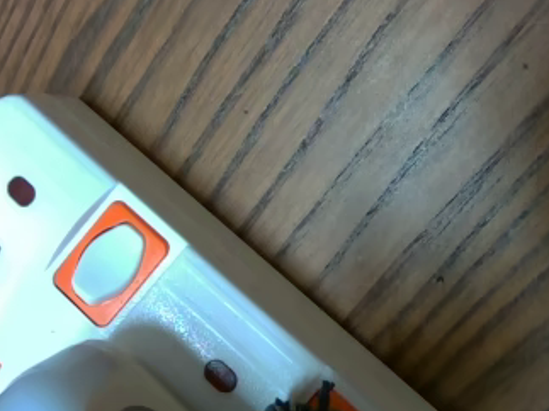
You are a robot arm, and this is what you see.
What's the camera depth reading for the spot at pixel column 29, row 153? Don't use digits. eleven centimetres
Camera-to-spot at pixel column 539, row 218 range? Don't use digits. ten centimetres
what is distance between the spot at pixel column 342, row 225 and the spot at pixel column 413, row 53
Don't use digits. four centimetres
What's the depth of the spot at pixel column 526, row 362 in this frame? Don't use digits. ten centimetres
How far does the spot at pixel column 529, row 226 lie from the point of view of this shot? Don't use digits. ten centimetres
Work out how far the spot at pixel column 164, row 291 is from the camera's viewpoint. Don't use digits. eleven centimetres
distance from the spot at pixel column 529, row 226 to the spot at pixel column 526, row 362? Don't use digits. three centimetres
Could you estimate how far the spot at pixel column 413, row 53 is from the camera? Don't use digits. ten centimetres
